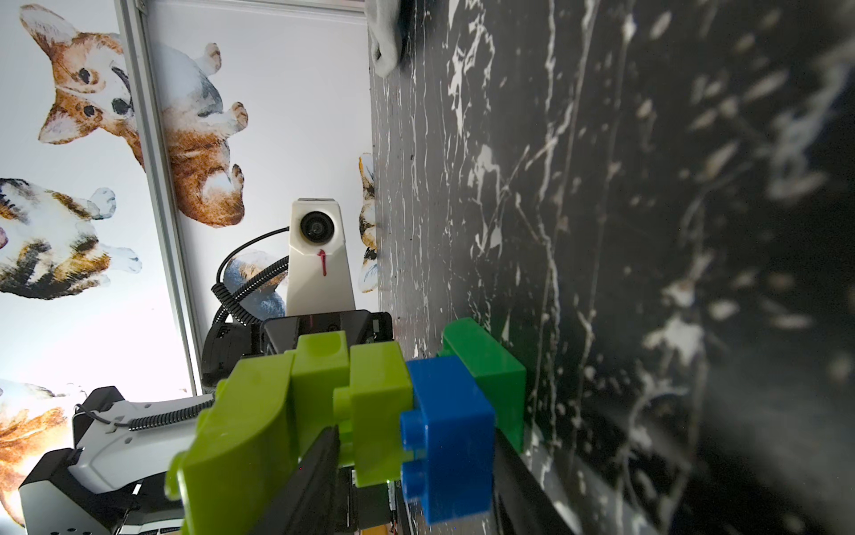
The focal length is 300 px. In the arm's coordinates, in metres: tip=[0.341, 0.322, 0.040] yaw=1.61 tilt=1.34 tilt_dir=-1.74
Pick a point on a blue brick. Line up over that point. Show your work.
Blue brick: pixel (444, 435)
Going straight down, the gripper lands at: (417, 442)
Offset right in the image: about 0.018 m
Offset up in the image: about 0.017 m
Image right, in the arm's axes = (cos(yaw), sin(yaw)) = (cos(1.61), sin(1.61)) = (-0.039, 0.999)
Image up, in the arm's axes = (-sin(yaw), cos(yaw)) = (-0.999, -0.039)
Move = offset right * image right + offset up * image up = 0.018 * (-0.039, 0.999) + 0.017 * (-0.999, -0.039) = (-0.018, 0.017) m
Goal = tip + move = (0.341, 0.322) + (-0.018, 0.017) = (0.323, 0.339) m
Distance to move = sqrt((-0.018)^2 + 0.017^2) = 0.025 m
Already lined up (within 0.02 m)? 0.025 >= 0.02, so no
